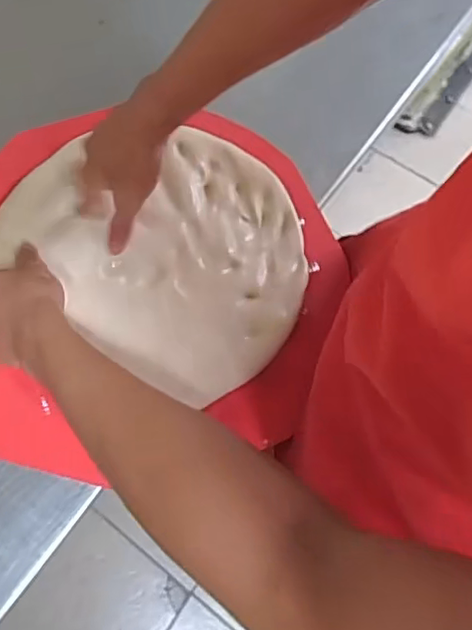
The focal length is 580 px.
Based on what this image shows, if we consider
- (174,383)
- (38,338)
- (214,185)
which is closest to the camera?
(38,338)

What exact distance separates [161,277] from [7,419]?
0.194 m

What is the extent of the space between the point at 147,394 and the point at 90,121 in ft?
1.242

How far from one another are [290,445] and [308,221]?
0.252m

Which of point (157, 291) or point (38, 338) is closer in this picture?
point (38, 338)

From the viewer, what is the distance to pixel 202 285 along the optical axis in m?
0.573

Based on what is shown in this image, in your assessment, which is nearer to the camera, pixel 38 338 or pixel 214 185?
pixel 38 338

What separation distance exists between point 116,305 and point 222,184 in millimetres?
178

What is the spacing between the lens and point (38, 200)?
553 millimetres

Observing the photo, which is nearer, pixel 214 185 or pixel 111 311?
pixel 111 311

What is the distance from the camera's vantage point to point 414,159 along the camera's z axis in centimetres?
174.1

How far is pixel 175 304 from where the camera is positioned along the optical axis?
56.2 centimetres

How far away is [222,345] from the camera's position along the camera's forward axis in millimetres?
558

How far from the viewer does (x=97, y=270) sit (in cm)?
54.8

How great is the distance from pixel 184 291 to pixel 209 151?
165 millimetres

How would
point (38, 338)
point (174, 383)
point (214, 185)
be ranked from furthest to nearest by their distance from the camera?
1. point (214, 185)
2. point (174, 383)
3. point (38, 338)

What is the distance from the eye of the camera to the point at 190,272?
0.574 m

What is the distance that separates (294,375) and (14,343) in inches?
10.80

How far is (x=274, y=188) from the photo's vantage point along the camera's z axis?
0.628 metres

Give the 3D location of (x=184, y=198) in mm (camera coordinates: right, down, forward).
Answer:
(-54, -122, 594)

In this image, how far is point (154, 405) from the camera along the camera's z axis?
0.359 metres

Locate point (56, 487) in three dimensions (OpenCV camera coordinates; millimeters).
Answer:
(-157, 148, 506)

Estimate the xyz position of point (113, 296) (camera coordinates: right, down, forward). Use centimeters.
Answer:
(-11.8, -1.8, 54.6)
